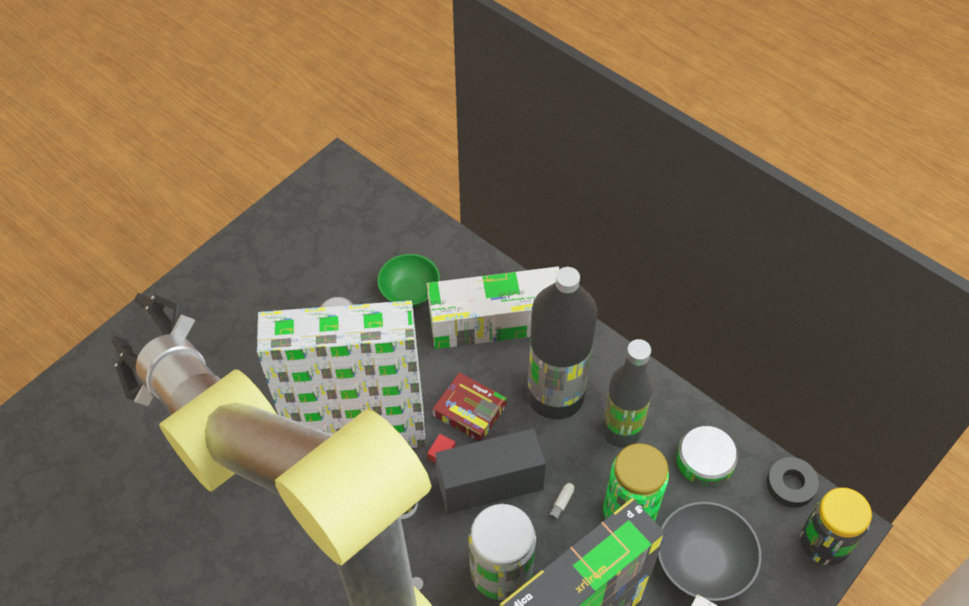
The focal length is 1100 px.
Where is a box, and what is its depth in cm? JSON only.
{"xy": [469, 407], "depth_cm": 163.7}
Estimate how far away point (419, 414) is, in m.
1.543
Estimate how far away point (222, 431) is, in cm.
112.0
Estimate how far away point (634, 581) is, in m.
1.337
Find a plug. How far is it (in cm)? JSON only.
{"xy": [562, 501], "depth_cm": 156.4}
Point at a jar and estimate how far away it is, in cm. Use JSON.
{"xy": [637, 479], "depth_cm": 143.1}
